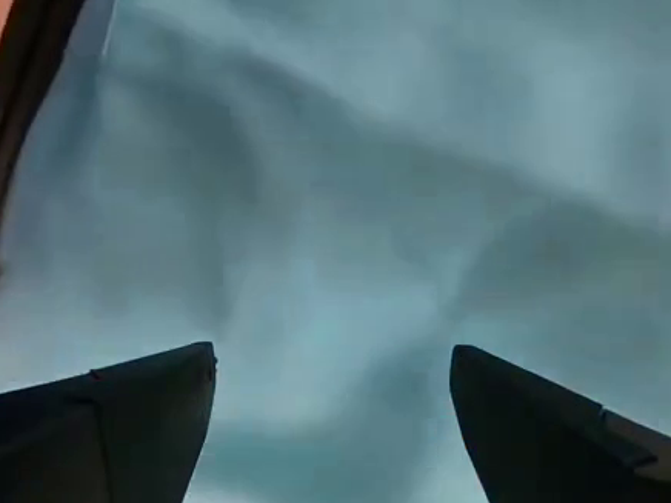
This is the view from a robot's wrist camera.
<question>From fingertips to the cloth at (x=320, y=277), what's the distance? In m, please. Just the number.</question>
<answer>0.067</answer>
